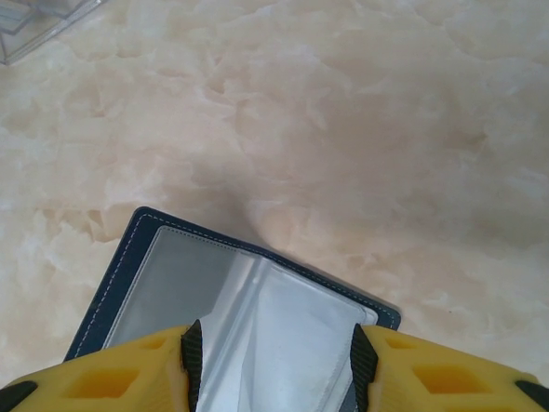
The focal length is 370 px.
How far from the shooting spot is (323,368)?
0.629 ft

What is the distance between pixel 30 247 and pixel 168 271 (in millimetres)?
136

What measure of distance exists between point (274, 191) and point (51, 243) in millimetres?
157

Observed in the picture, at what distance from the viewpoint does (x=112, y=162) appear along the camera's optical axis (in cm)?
24.2

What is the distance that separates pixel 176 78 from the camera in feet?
0.79

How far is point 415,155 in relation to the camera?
0.20 metres

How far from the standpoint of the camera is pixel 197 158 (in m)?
0.23

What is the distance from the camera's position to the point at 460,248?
19.1 cm

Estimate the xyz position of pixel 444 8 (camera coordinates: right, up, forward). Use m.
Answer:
(0.098, 0.113, 0.208)

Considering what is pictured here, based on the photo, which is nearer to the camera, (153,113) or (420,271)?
(420,271)

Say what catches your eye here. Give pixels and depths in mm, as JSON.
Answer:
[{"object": "table", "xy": [395, 118], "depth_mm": 206}, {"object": "wallet", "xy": [162, 274], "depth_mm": 176}]

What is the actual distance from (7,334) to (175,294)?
14.9cm

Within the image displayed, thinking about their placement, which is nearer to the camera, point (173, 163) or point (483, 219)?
point (483, 219)

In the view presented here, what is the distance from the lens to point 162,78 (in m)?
0.24

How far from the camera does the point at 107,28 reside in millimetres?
257

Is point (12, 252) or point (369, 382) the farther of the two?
point (12, 252)

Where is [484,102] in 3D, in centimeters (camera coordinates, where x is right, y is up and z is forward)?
(11.4, 5.6, 19.7)

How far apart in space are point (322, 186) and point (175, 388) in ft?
0.49
